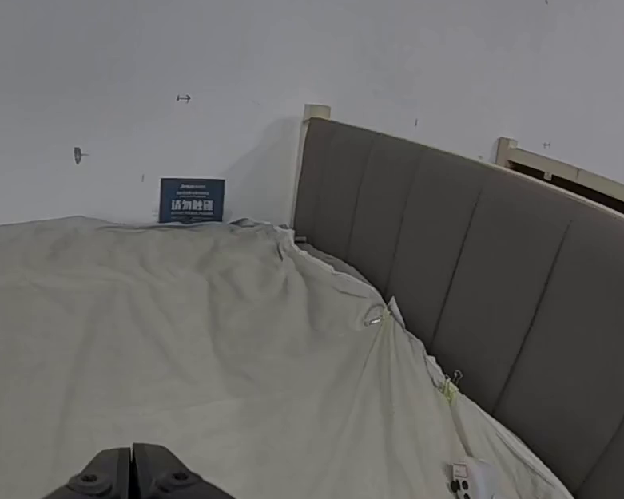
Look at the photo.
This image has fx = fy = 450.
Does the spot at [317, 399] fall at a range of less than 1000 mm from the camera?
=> yes
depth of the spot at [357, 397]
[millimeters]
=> 576 mm
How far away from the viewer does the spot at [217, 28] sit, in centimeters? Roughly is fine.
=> 108 cm
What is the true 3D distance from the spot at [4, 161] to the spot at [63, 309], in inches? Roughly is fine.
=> 23 in
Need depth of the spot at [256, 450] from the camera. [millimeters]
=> 467 mm
